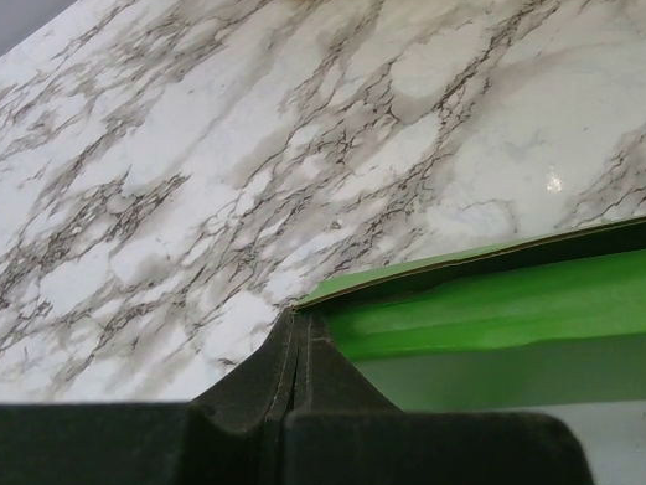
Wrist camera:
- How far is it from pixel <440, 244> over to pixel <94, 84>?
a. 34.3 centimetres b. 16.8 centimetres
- a. 34.3 centimetres
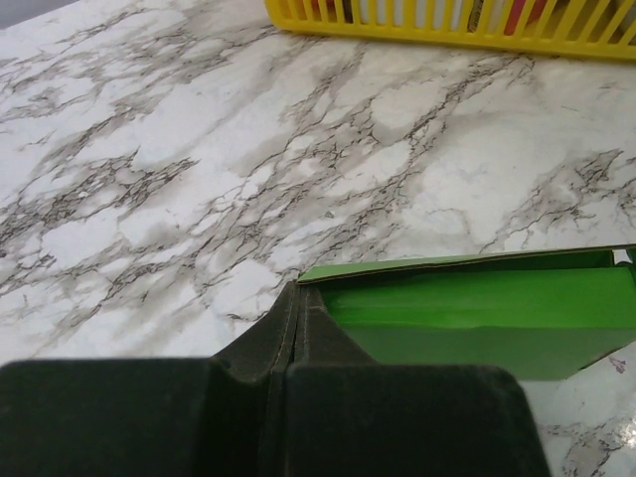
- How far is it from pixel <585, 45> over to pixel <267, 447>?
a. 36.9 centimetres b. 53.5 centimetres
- a. 36.9 centimetres
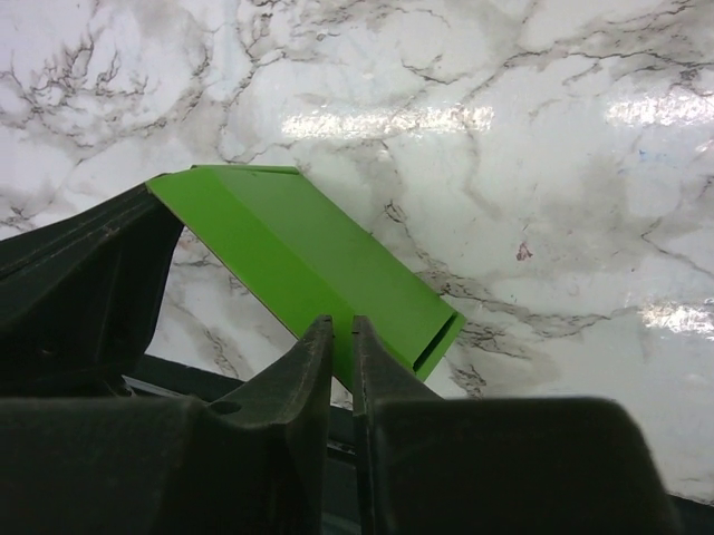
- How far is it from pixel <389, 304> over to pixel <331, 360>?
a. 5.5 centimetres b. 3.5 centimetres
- a. 5.5 centimetres
